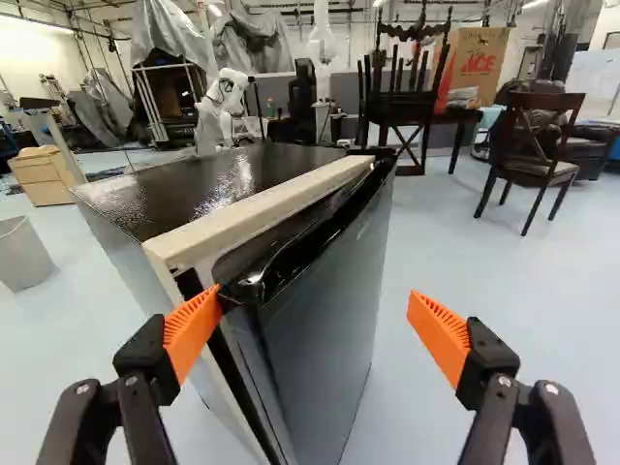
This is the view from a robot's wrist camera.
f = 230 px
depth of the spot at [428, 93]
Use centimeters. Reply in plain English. Measured from the camera, the spot at [428, 93] is 179.4 cm away.
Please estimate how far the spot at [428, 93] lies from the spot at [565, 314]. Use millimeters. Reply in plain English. The Euclidean distance from the spot at [428, 93] to the spot at [565, 314] measures 1697 mm.
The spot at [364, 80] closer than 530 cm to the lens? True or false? true
